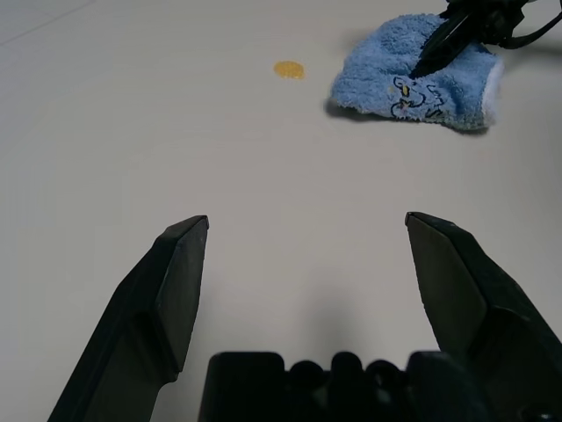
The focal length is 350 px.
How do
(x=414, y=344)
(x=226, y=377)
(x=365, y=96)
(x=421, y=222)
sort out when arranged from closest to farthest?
(x=226, y=377) → (x=421, y=222) → (x=414, y=344) → (x=365, y=96)

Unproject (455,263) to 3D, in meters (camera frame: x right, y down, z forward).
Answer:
(0.048, 0.014, 0.095)

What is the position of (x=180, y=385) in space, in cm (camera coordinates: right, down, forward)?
(-5.0, 8.5, 17.0)

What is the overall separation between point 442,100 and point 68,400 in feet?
1.12

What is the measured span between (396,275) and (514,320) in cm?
14.4

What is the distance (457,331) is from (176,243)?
0.08 meters

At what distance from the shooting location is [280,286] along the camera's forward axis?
0.686 feet

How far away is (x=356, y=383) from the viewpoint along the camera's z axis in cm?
6.2

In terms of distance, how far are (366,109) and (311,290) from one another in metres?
0.18

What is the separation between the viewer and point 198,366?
17.7 cm

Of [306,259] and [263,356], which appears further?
[306,259]

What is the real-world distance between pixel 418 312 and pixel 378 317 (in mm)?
25

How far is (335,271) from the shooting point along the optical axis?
217mm

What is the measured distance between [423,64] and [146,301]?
0.33 meters

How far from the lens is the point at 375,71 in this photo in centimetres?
30.9

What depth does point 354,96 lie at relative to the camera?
30.7 cm

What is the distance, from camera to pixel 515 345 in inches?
2.97

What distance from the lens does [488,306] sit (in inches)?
3.10

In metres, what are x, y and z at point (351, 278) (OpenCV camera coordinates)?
(0.043, 0.040, 0.215)

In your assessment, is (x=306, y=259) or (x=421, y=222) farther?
(x=306, y=259)

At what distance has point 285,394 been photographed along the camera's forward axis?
60 millimetres

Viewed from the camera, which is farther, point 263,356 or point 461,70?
point 461,70

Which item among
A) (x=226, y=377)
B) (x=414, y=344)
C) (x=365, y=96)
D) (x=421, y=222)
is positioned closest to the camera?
(x=226, y=377)
